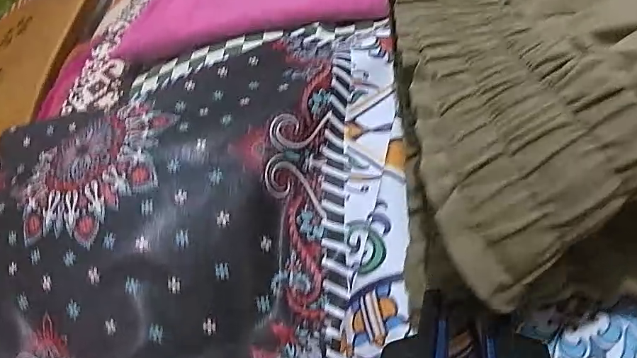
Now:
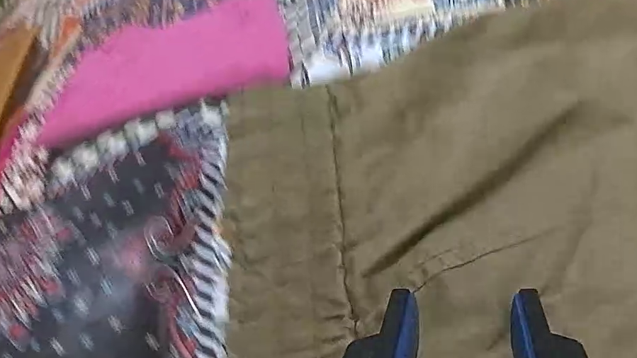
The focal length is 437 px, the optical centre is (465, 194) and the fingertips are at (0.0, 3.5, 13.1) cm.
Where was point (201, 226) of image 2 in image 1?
[330, 127]
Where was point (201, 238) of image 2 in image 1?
[330, 139]
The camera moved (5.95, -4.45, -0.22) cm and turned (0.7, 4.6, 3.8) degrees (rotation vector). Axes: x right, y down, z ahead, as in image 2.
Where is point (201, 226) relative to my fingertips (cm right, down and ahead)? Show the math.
Match in image 1: (330, 127)
Lens distortion: too large to triangulate
Depth by eye ~ 21.2 cm
Right of the camera ~ -14.8 cm
Down from the camera ~ 1.8 cm
From the fingertips = (right, down, depth) - fingertips = (-14.8, 1.8, 21.2) - (0.0, 3.5, 13.1) = (-14.8, -1.7, 8.1) cm
Would the fingertips close on that exact spot? no
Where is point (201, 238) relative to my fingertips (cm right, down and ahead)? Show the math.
Match in image 1: (330, 139)
Lens distortion: too large to triangulate
Depth by eye ~ 21.0 cm
Right of the camera ~ -14.7 cm
Down from the camera ~ 2.4 cm
From the fingertips = (right, down, depth) - fingertips = (-14.7, 2.4, 21.0) - (0.0, 3.5, 13.1) = (-14.7, -1.1, 7.9) cm
Would the fingertips close on that exact spot? no
